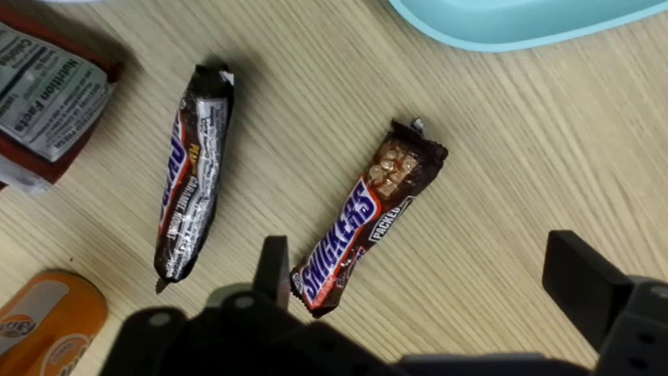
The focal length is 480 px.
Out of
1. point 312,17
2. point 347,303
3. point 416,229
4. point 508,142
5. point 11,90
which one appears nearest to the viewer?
point 11,90

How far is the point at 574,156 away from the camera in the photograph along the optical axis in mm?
270

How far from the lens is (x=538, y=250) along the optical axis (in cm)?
29.6

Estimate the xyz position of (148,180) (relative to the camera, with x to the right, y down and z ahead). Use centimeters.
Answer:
(-11.2, -0.5, 28.6)

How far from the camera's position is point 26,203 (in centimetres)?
29.5

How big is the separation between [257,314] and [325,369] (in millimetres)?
29

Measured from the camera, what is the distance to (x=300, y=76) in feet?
0.843

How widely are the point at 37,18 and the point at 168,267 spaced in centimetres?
14.9

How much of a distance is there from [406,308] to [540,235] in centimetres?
9.7

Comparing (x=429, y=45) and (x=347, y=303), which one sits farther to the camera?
(x=347, y=303)

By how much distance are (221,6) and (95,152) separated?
0.115 metres

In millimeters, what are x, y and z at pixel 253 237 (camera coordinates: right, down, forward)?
(-50, 31, 299)

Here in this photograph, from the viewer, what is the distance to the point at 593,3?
0.227 metres

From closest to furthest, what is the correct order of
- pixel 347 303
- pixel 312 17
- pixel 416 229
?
pixel 312 17
pixel 416 229
pixel 347 303

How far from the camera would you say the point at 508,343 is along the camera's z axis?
0.327m

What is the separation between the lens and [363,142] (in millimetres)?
271

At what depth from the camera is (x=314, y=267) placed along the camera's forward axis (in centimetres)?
27.6

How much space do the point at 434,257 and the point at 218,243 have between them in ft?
0.451

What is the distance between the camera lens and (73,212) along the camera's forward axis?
0.297 meters

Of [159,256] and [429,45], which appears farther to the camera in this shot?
[159,256]

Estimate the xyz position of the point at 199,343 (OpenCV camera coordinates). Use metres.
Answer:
(-0.029, 0.034, 0.103)

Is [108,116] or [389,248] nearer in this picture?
[108,116]

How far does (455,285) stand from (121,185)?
0.219 metres
